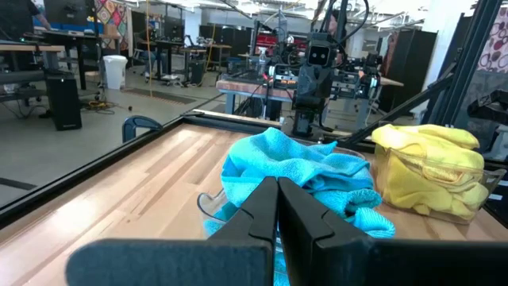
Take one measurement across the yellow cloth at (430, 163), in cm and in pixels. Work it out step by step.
True size ≈ 15.5 cm
Opposite edges: (430, 125), (430, 210)
Size in pixels = 210 - 125 = 85 px
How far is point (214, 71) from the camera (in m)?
5.242
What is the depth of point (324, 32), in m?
0.575
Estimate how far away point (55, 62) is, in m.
3.157
